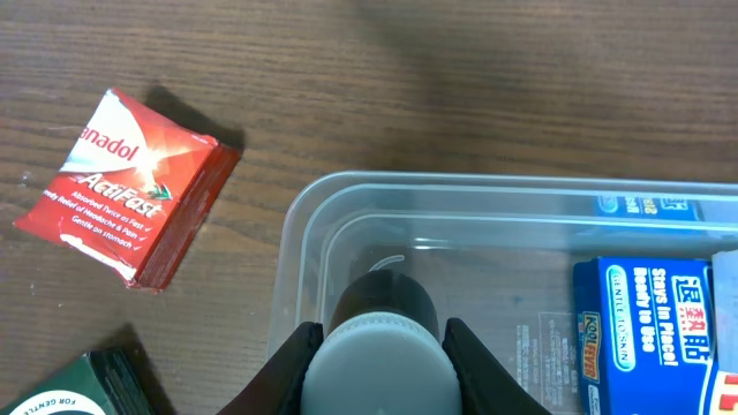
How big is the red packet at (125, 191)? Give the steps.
Physical size ≈ 7.4 cm
Endpoints: (90, 254), (167, 119)
Apparent size = √((167 − 90)² + (254 − 119)²) = 155 px
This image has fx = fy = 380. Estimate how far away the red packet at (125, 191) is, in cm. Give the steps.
Distance = focal length × physical size ÷ apparent size = 380 × 7.4 ÷ 155 = 18.1 cm
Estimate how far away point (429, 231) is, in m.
0.195
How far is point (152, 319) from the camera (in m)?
0.198
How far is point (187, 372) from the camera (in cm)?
19.2
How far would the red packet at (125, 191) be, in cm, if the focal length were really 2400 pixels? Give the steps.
Distance = focal length × physical size ÷ apparent size = 2400 × 7.4 ÷ 155 = 114.6 cm
